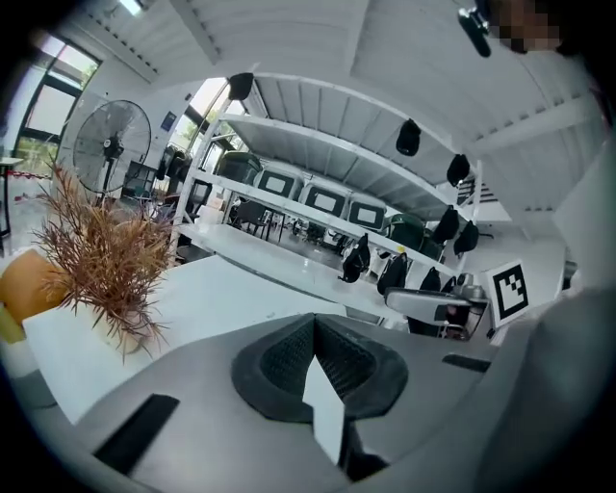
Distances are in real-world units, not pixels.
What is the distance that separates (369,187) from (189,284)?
4.368ft

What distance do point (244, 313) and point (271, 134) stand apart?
1.023 metres

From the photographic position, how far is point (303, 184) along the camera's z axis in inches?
36.33

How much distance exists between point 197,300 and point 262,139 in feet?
3.655

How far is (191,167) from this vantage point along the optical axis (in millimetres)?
706

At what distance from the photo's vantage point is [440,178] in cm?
105.7

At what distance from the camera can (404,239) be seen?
2.888 feet

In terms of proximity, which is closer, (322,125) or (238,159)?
(238,159)

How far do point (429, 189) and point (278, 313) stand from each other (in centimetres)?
103.9

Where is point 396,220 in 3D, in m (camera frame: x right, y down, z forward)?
(0.577, -0.159, 0.894)

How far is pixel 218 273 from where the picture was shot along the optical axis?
49.5 cm

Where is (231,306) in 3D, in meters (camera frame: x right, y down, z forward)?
(-0.225, 0.177, 0.365)

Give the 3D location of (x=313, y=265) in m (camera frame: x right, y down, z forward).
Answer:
(0.022, 0.174, 1.201)

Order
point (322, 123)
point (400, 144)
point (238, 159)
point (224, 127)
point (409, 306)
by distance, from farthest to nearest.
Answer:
point (224, 127), point (322, 123), point (238, 159), point (400, 144), point (409, 306)

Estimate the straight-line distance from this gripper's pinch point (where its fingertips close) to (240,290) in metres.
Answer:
0.448

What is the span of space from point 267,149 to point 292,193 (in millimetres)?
600

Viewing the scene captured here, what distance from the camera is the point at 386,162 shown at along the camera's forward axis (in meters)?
0.701

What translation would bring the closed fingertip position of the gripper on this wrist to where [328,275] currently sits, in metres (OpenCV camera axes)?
(0.129, 0.185, 0.970)

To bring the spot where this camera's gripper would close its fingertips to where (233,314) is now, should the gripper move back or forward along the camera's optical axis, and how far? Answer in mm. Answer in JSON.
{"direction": "forward", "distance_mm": 231}

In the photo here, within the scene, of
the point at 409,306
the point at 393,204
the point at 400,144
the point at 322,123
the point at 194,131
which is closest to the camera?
the point at 409,306

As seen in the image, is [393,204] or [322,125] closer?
[322,125]

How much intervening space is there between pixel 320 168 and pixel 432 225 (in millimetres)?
1213

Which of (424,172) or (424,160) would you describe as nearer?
(424,160)

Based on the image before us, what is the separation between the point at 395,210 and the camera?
135.2cm

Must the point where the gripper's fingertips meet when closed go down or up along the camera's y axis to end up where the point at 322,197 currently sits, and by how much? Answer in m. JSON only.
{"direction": "up", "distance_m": 0.341}

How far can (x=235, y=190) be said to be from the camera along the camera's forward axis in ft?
2.393

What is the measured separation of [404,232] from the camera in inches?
34.45
